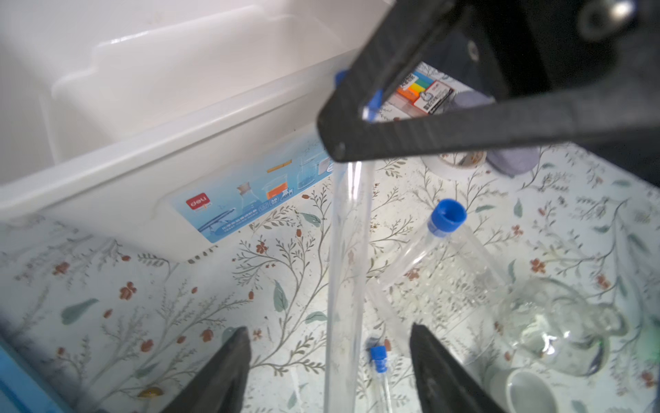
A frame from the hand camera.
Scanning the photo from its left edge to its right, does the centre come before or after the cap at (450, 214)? before
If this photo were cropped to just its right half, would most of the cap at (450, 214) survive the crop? yes
